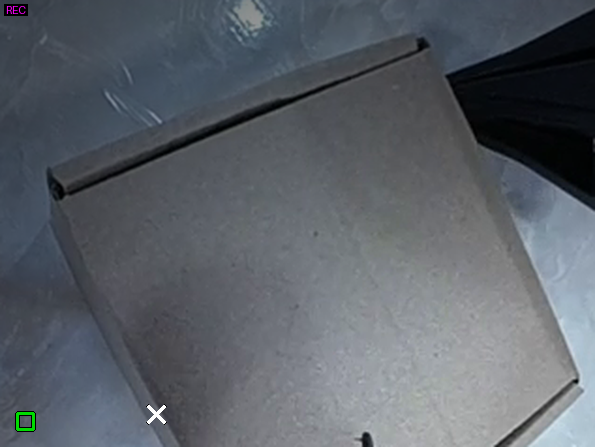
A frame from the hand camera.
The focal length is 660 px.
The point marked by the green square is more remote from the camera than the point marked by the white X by 37 mm.
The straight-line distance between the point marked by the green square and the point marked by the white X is 62 mm.
